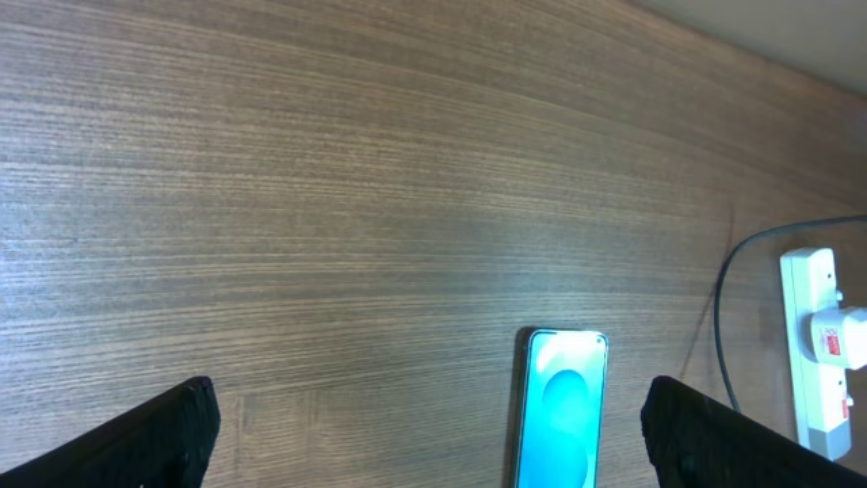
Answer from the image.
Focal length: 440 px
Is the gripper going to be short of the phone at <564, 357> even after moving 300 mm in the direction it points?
No
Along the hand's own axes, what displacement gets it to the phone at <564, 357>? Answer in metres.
Right 0.091 m, down 0.132 m, forward 0.169 m
